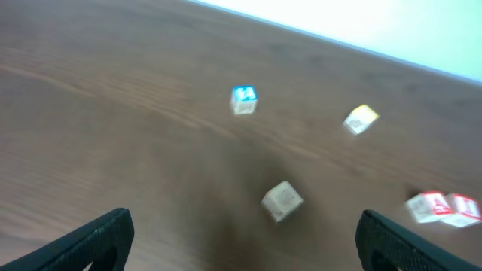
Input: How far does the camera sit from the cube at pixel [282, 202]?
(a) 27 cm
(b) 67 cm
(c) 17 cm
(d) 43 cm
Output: a
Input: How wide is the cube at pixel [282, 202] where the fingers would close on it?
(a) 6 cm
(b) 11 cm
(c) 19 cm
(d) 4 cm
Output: d
